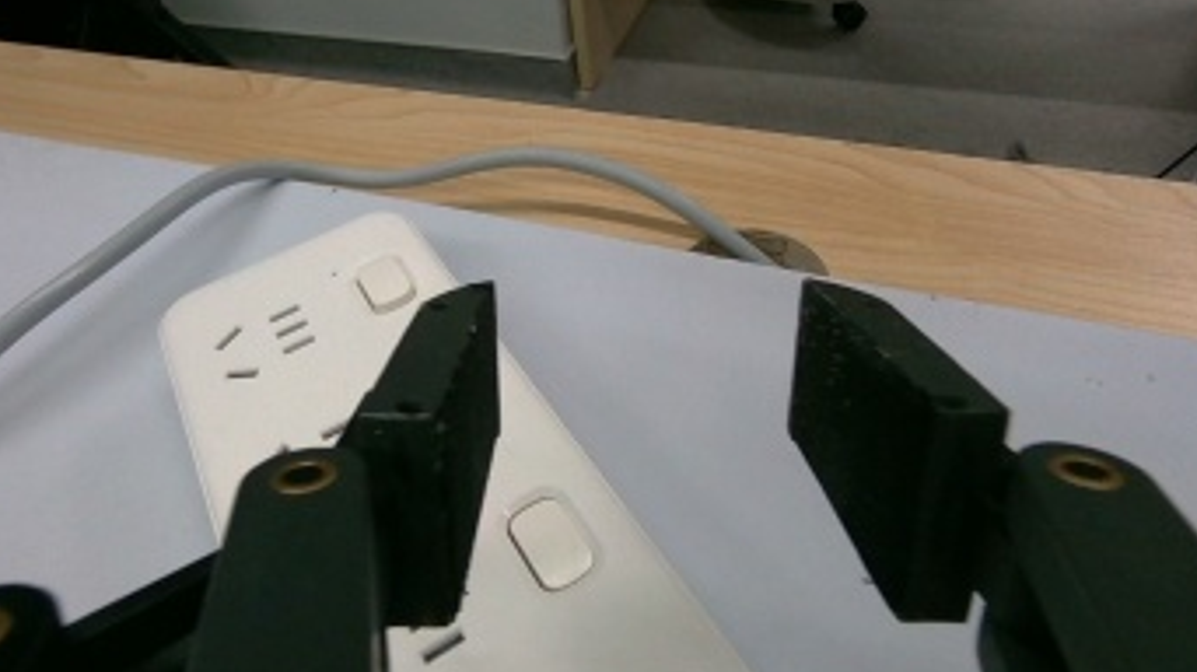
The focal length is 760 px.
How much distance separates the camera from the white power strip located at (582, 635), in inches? 5.0 inches
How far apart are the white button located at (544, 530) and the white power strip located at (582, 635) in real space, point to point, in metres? 0.021 metres
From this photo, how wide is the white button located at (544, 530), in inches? 0.5 inches
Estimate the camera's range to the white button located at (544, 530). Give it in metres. 0.142 metres
